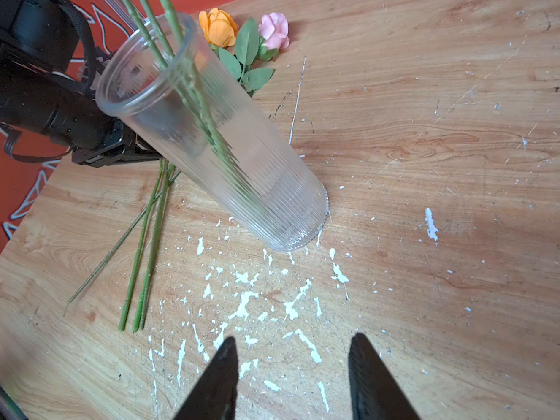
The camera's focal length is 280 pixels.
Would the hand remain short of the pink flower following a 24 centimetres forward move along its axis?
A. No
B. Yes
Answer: B.
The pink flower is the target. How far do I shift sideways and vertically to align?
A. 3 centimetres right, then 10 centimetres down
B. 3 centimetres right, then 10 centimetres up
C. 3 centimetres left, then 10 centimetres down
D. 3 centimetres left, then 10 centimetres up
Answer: D.
